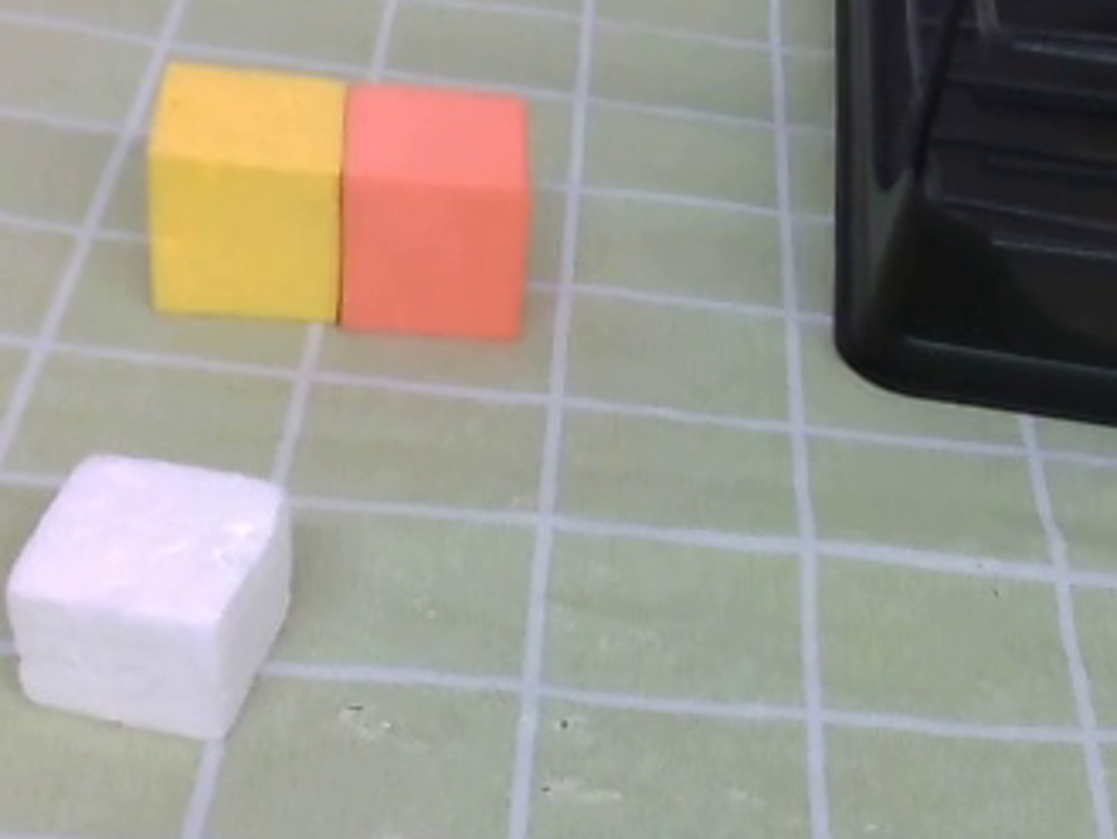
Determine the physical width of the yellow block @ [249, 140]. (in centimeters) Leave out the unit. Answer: 3.6
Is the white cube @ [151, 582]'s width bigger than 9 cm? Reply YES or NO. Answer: NO
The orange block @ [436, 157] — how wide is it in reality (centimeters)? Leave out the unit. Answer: 3.6
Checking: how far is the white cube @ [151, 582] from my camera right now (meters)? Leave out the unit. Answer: 0.321
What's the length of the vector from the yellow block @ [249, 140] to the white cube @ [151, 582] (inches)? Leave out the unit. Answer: 4.7
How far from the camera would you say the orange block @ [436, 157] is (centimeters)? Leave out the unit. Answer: 40.6
